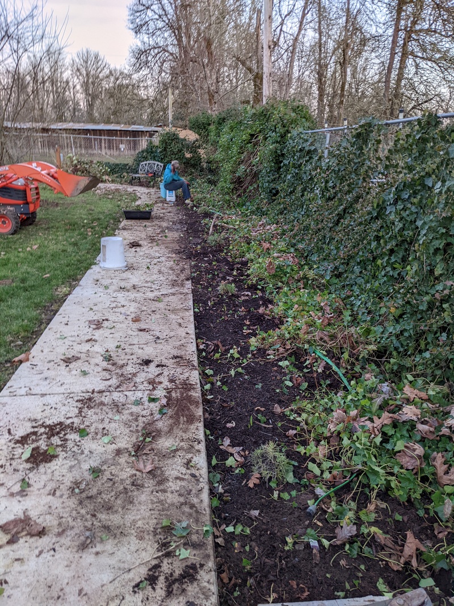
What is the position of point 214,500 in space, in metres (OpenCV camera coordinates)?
(-0.07, 1.14, 2.47)

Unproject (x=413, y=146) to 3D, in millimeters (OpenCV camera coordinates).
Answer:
(1521, -1274, 3479)

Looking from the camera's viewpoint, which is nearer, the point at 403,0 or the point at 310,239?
the point at 310,239

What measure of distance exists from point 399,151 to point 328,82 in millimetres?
17077

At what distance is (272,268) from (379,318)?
7.38 feet

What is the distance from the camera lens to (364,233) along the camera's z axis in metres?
4.38

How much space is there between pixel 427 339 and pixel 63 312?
12.5ft

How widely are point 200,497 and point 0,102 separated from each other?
11.5 metres

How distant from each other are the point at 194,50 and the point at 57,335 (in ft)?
72.8

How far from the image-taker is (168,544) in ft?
6.98

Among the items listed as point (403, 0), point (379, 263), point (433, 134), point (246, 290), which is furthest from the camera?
point (403, 0)

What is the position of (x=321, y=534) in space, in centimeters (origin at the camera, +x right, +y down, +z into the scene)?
(51, 124, 229)

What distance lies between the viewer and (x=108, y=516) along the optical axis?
227 cm

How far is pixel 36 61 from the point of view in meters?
10.9

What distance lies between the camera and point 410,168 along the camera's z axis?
138 inches

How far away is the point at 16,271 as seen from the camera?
626 cm

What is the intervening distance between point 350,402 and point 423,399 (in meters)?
0.50

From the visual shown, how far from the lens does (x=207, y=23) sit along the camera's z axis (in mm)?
20156

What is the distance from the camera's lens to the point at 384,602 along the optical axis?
1.76 m

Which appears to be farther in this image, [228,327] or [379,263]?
[228,327]

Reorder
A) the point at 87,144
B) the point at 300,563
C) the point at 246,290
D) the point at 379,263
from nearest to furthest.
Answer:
the point at 300,563 < the point at 379,263 < the point at 246,290 < the point at 87,144

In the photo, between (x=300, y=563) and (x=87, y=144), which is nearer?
(x=300, y=563)

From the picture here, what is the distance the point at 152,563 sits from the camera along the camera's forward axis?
80.0 inches
